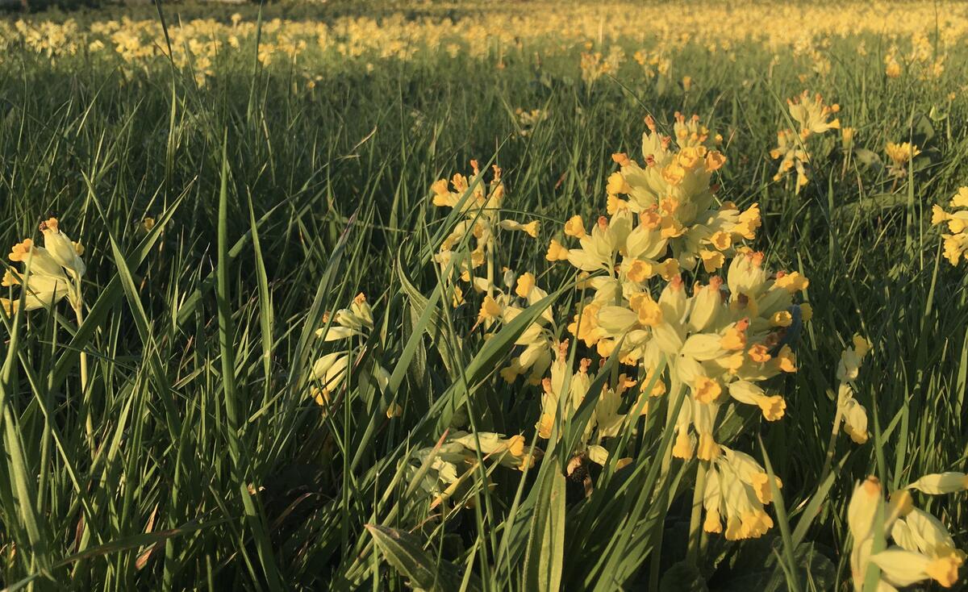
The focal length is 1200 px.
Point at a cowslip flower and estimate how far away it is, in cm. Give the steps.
Location: (344, 357)
Edge pixels: (327, 406), (361, 293)
Size in pixels = √((361 − 327)² + (406 − 293)²) = 118 px
Physical size ≈ 5.3 cm
Distance from the camera = focal length × physical size ÷ size in pixels = 1200 × 5.3 ÷ 118 = 53.9 cm
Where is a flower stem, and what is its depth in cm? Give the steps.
Location: (83, 370)
Edge pixels: (77, 280), (91, 452)
Size in pixels = √((91 − 77)² + (452 − 280)²) = 173 px
Physical size ≈ 7.5 cm
Distance from the camera = focal length × physical size ÷ size in pixels = 1200 × 7.5 ÷ 173 = 52.0 cm
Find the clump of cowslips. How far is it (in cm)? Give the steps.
Location: (681, 320)
Edge pixels: (648, 120), (739, 538)
Size in pixels = √((739 − 648)² + (538 − 120)²) = 428 px
Physical size ≈ 16.8 cm
Distance from the camera = focal length × physical size ÷ size in pixels = 1200 × 16.8 ÷ 428 = 47.1 cm
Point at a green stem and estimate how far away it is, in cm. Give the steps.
Location: (697, 514)
Edge pixels: (691, 564), (702, 460)
Size in pixels = √((702 − 691)² + (564 − 460)²) = 105 px
Physical size ≈ 4.1 cm
Distance from the camera = focal length × physical size ÷ size in pixels = 1200 × 4.1 ÷ 105 = 46.9 cm
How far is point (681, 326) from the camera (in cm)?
45.3
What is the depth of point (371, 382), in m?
0.529
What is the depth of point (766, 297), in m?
0.467
